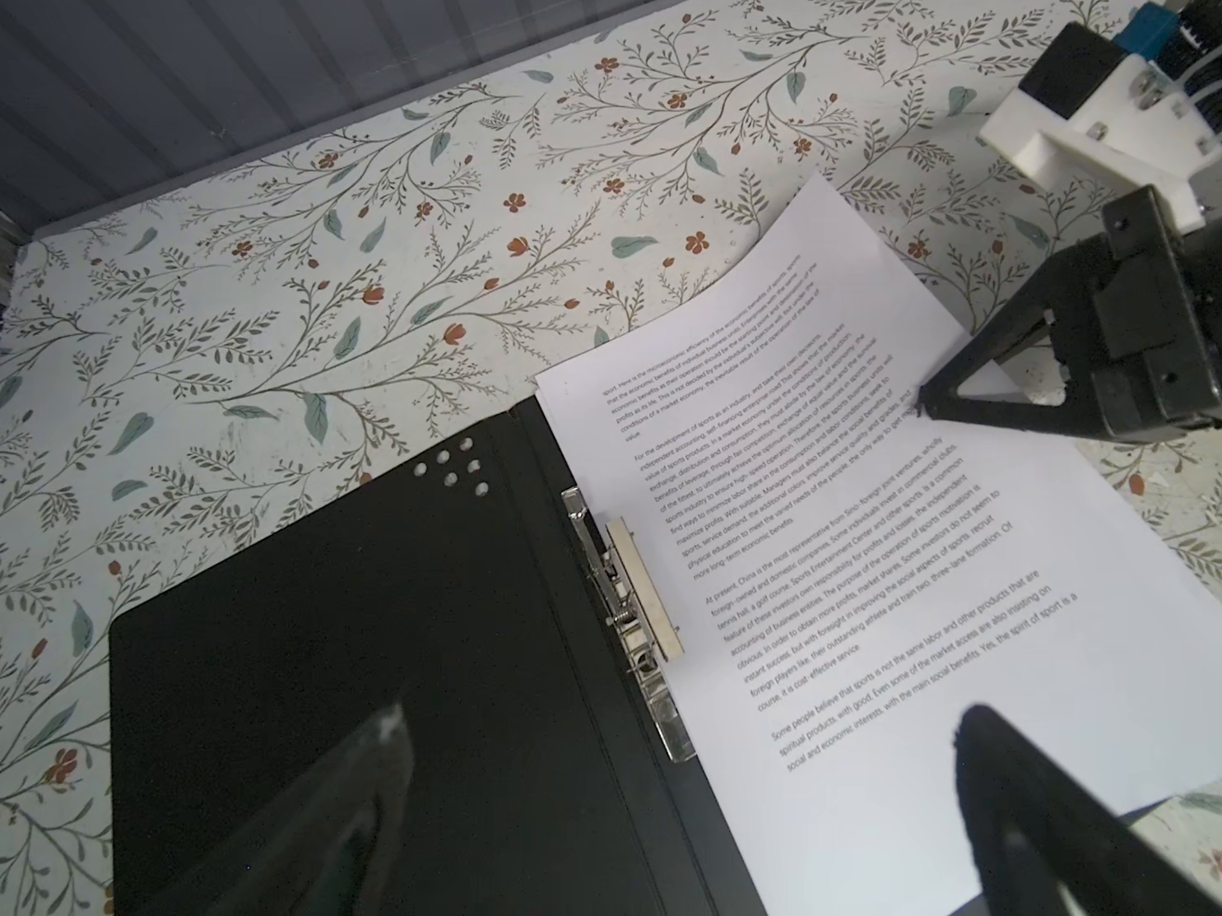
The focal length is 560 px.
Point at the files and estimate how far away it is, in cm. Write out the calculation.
Pixel: (874, 569)
Edges: (689, 733), (1079, 451)
Apparent size = sqrt((1079 - 689)**2 + (733 - 451)**2) = 481 px
Physical size ~ 24.1 cm
Depth = focal length * physical size / apparent size = 560 * 24.1 / 481 = 28.1 cm
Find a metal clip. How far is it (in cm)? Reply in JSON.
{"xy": [624, 596], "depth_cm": 28.5}
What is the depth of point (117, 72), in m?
0.43
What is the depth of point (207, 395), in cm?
37.1
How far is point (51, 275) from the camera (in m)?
0.43
